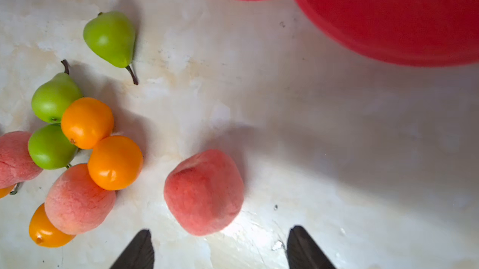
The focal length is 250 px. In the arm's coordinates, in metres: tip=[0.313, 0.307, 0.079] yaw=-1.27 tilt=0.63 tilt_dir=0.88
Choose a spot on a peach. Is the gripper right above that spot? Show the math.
Peach: pixel (203, 185)
Where the gripper would land: (257, 191)
Error right in the image ≈ -0.017 m
Error up in the image ≈ 0.012 m
Image right, in the arm's axes = (cos(yaw), sin(yaw)) = (cos(-1.27), sin(-1.27)) = (0.296, -0.955)
Image up, in the arm's axes = (-sin(yaw), cos(yaw)) = (0.955, 0.296)
Move = error right * image right + error up * image up = -0.017 * (0.296, -0.955) + 0.012 * (0.955, 0.296) = (0.006, 0.020) m
New position = tip + move = (0.313, 0.307) + (0.006, 0.020) = (0.319, 0.327) m
Distance to move = sqrt(0.006^2 + 0.020^2) = 0.021 m
Lined up (within 0.02 m)? 0.021 >= 0.02, so no
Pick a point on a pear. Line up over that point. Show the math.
Pear: pixel (60, 91)
Where the gripper would land: (257, 191)
Error right in the image ≈ -0.132 m
Error up in the image ≈ 0.059 m
Image right, in the arm's axes = (cos(yaw), sin(yaw)) = (cos(-1.27), sin(-1.27)) = (0.296, -0.955)
Image up, in the arm's axes = (-sin(yaw), cos(yaw)) = (0.955, 0.296)
Move = error right * image right + error up * image up = -0.132 * (0.296, -0.955) + 0.059 * (0.955, 0.296) = (0.017, 0.144) m
New position = tip + move = (0.313, 0.307) + (0.017, 0.144) = (0.330, 0.451) m
Distance to move = sqrt(0.017^2 + 0.144^2) = 0.145 m
Lined up before the move (within 0.02 m)? 0.145 >= 0.02, so no
